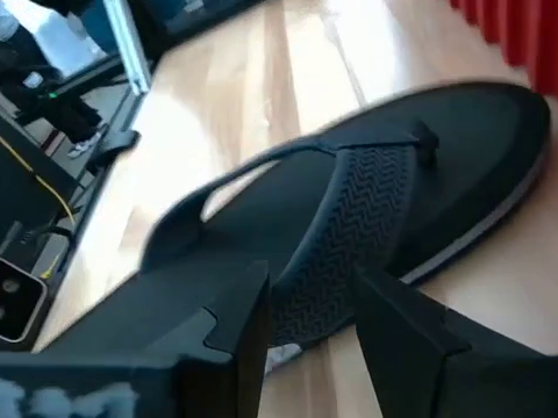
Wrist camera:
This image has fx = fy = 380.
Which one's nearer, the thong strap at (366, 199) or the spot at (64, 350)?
thong strap at (366, 199)
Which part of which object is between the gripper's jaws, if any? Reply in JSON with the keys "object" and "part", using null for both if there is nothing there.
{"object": "flip-flop", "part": "strap"}
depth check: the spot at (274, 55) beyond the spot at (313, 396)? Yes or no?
Yes.
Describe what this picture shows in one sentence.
A robot gripper's dark jaws are positioned around the textured strap of a black flip-flop lying on a light wooden surface, with a red ridged object at the top right and cables and equipment at the left.
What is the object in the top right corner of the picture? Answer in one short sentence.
It is a red object with a ridged surface, only partly in view.
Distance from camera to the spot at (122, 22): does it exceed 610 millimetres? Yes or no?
No.
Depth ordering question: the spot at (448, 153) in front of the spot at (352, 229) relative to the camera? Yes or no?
No.
